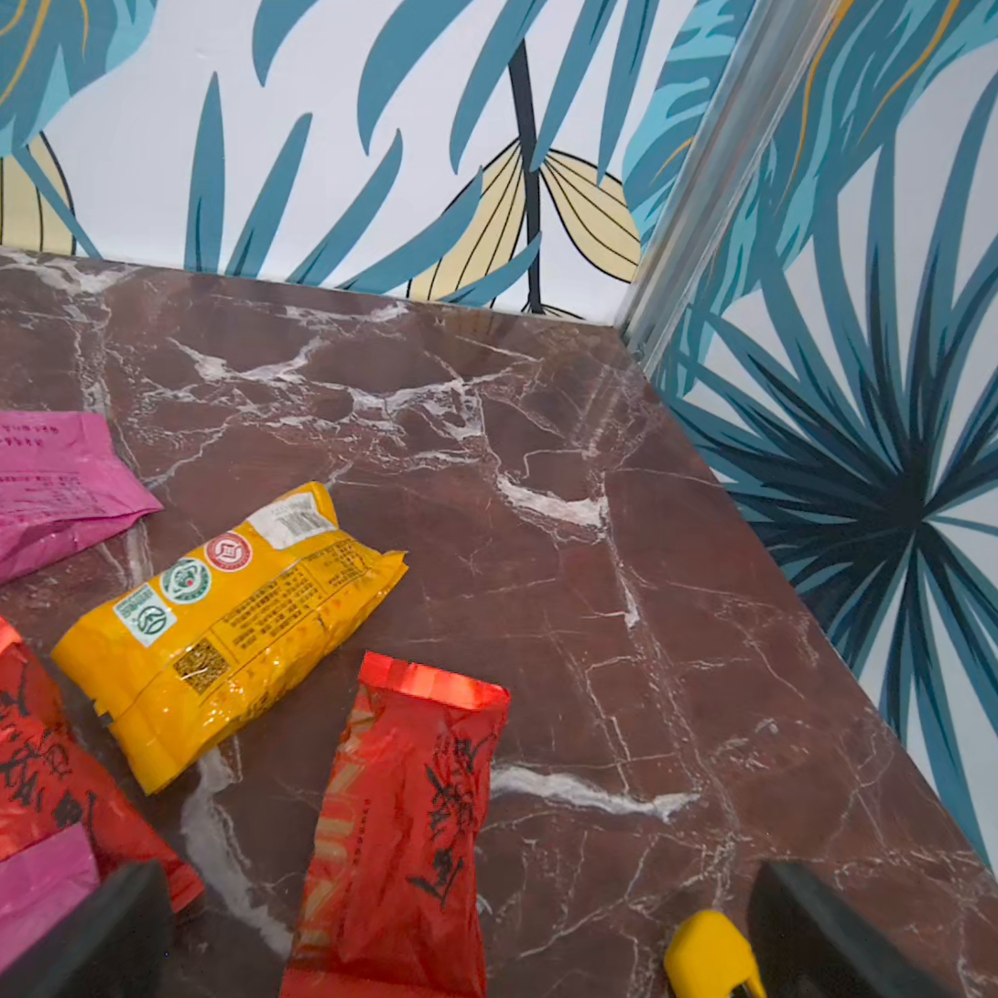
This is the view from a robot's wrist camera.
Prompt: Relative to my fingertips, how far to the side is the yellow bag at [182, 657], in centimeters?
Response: 8.6 left

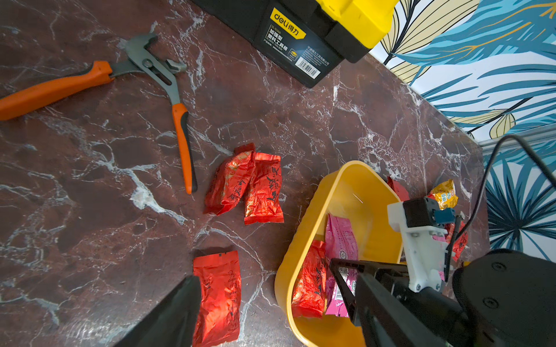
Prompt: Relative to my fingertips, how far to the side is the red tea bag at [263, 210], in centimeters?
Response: 1.9 left

